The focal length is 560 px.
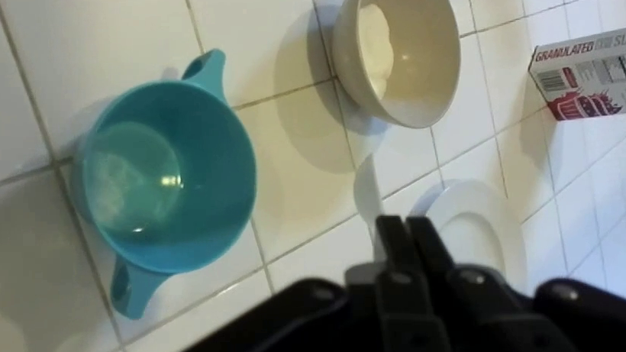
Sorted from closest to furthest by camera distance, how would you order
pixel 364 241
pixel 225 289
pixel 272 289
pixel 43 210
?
pixel 43 210
pixel 225 289
pixel 272 289
pixel 364 241

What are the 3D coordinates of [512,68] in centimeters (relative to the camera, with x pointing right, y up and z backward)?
(22.4, 12.1, -63.6)

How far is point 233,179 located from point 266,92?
0.101 meters

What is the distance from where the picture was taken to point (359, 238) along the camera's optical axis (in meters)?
0.463

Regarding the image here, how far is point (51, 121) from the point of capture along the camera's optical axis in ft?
0.984

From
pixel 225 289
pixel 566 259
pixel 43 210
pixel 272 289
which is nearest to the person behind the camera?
pixel 43 210

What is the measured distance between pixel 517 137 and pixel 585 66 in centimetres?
10.3

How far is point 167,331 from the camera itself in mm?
343

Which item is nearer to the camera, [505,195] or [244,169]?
[244,169]

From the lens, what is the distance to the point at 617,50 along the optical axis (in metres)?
0.597

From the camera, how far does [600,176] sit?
2.640 feet

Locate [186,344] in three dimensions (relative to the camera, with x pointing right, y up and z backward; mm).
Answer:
(-80, -107, -352)

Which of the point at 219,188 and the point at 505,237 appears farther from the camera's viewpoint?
the point at 505,237

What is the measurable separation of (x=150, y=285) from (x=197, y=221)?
62 mm

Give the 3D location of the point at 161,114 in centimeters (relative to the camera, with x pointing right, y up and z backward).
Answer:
(-8.4, 3.4, -31.1)

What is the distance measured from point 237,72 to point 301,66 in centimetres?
5.9

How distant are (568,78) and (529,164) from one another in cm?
10.6

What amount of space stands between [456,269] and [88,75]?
25.4cm

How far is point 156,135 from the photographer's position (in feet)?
1.085

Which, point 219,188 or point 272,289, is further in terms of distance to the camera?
point 272,289

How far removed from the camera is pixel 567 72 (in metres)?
0.642

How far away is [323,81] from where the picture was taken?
436 millimetres

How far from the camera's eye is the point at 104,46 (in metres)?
0.320
